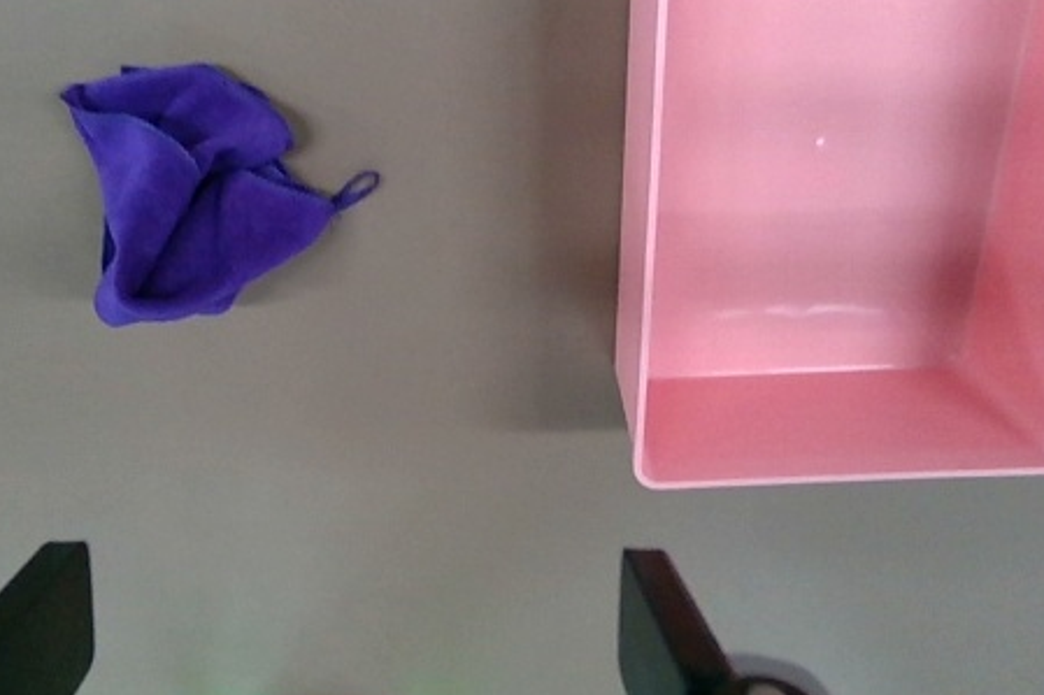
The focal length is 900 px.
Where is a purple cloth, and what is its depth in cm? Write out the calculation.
Position in the image: (203, 205)
Edges: (208, 67), (243, 284)
Apparent size = √((243 − 208)² + (284 − 67)²) = 220 px
Real size ≈ 12.0 cm
Depth = focal length × real size ÷ apparent size = 900 × 12.0 ÷ 220 = 49.1 cm
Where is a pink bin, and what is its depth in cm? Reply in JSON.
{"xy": [896, 101], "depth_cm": 50.8}
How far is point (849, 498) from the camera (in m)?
0.608
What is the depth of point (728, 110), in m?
0.510
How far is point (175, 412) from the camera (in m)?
0.581
